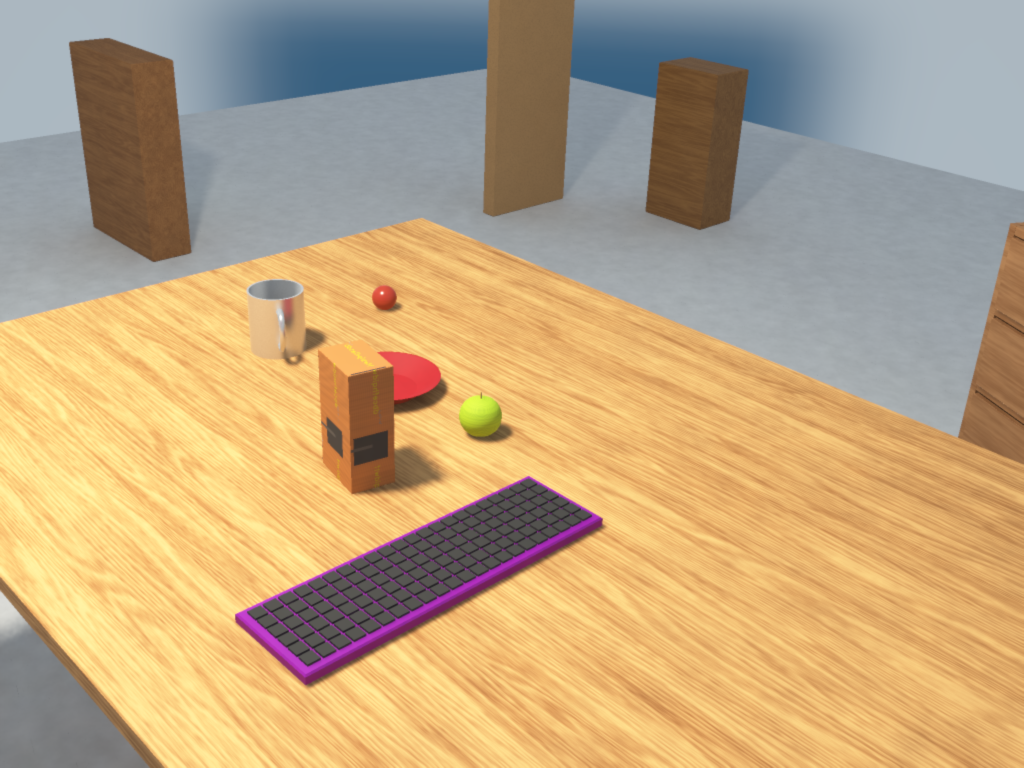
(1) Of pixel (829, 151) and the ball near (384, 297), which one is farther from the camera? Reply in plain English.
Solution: Pixel (829, 151) sits farther back.
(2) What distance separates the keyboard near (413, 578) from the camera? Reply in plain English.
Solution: It's 127 centimetres away.
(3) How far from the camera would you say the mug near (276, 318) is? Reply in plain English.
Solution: Roughly 175 centimetres.
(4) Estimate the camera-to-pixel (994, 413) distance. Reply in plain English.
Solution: Looks like 232 centimetres.
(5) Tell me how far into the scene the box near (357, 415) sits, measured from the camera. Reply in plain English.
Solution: 140 centimetres from the camera.
